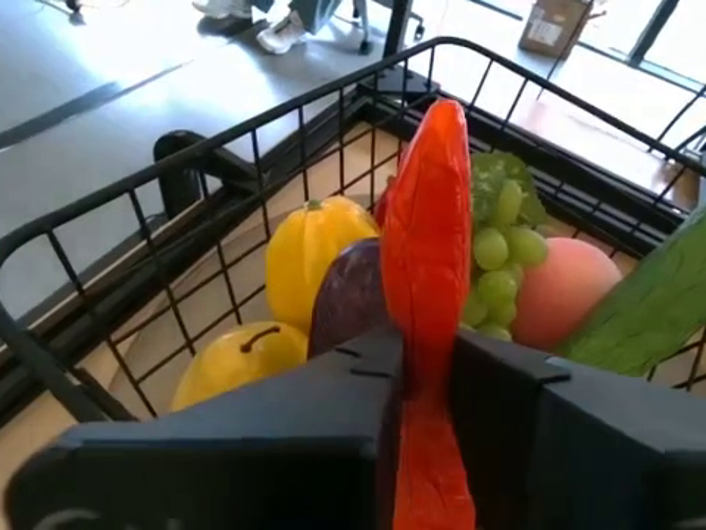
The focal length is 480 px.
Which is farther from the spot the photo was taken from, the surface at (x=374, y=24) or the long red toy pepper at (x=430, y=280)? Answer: the surface at (x=374, y=24)
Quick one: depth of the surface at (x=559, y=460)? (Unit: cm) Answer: 6.0 cm
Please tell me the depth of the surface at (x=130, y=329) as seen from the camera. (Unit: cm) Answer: 27.9 cm
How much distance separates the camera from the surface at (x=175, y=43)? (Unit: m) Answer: 2.054 m
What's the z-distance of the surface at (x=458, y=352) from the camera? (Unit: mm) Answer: 100 mm
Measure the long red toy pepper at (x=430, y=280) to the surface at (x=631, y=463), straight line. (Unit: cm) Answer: 6.1 cm
